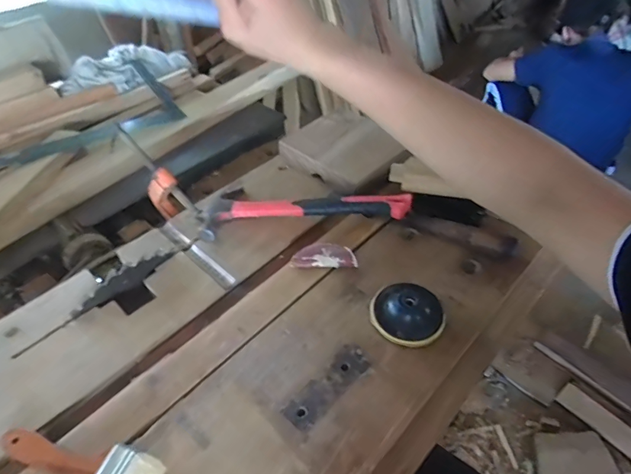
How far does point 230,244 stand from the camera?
649 millimetres

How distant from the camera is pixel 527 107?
1.794 metres

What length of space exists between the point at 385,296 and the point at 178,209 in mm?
402

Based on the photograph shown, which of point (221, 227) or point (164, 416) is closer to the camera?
point (164, 416)

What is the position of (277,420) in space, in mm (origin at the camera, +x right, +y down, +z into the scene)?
(-41, 202, 451)

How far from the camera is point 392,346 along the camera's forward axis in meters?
0.505

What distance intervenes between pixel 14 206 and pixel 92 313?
331 mm

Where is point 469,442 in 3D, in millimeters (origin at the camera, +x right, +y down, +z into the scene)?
(460, 617, 1232)

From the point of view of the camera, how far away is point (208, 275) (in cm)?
60.6

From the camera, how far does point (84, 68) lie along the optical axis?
1.065m

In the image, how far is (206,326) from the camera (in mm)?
537

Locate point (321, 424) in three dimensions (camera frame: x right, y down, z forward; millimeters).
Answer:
(6, 202, 443)

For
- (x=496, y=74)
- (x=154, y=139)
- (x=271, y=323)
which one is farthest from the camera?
(x=496, y=74)

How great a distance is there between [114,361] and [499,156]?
487mm

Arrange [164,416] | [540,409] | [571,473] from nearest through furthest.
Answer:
[164,416], [571,473], [540,409]

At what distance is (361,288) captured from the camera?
22.58 inches

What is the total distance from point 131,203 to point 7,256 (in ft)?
0.748

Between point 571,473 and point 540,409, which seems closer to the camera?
point 571,473

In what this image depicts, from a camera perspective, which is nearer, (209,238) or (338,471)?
(338,471)

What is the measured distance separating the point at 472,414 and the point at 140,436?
1132 millimetres

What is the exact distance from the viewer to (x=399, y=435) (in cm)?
43.5

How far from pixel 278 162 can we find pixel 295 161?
0.107 feet

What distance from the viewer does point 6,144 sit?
0.926 meters
